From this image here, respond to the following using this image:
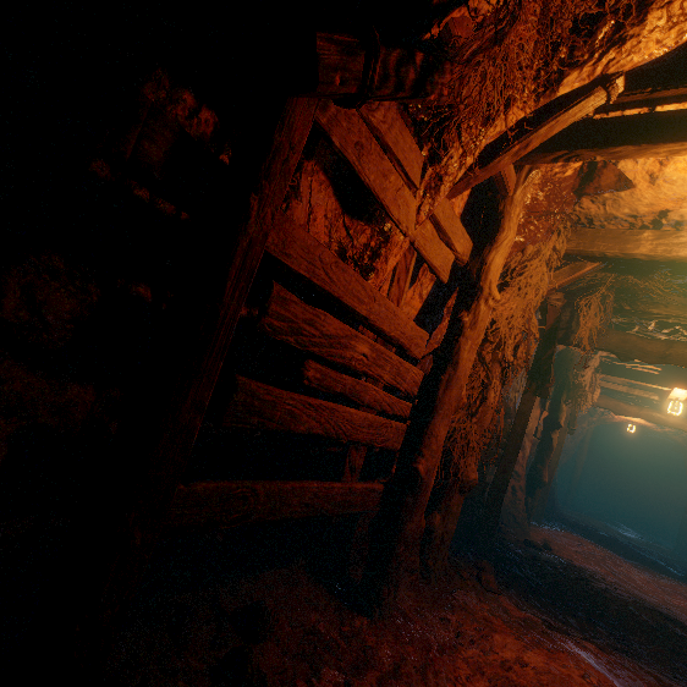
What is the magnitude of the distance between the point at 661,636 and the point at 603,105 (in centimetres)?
629

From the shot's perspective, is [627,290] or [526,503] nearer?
[627,290]

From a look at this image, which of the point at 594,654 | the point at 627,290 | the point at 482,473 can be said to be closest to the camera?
the point at 594,654

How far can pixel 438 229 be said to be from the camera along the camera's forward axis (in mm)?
3129

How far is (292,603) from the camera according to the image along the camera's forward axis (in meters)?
3.01

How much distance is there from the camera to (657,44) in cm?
249

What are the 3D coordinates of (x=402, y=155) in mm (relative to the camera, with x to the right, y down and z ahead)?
(372, -1184, 2483)

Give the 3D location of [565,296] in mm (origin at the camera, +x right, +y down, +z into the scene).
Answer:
(3506, -749, 6294)

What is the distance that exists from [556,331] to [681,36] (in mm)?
3992

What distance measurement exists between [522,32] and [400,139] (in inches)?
31.2

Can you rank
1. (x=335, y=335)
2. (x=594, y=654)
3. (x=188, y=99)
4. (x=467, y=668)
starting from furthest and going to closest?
(x=594, y=654), (x=467, y=668), (x=335, y=335), (x=188, y=99)

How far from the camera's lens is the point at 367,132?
7.13 ft

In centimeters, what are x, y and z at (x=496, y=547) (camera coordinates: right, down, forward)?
(269, 356, 692)

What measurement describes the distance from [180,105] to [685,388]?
33.8 feet

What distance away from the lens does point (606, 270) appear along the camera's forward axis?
529 cm

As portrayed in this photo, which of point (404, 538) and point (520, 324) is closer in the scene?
point (404, 538)

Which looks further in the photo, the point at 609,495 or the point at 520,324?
the point at 609,495

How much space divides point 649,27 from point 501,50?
1219 mm

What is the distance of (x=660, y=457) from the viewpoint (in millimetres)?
20949

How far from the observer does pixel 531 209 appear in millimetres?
4322

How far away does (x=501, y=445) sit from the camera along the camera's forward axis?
22.0 feet

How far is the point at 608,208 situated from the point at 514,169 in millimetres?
1607

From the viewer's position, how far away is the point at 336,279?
2240mm
